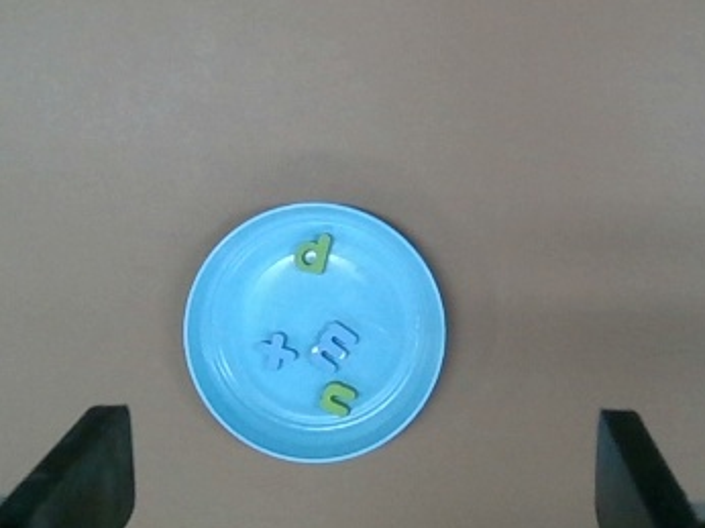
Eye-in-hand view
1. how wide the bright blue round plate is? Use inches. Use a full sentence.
The real width of the bright blue round plate is roughly 7.9 inches.
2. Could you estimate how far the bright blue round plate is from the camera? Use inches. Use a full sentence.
The scene depth at the bright blue round plate is 24.5 inches.
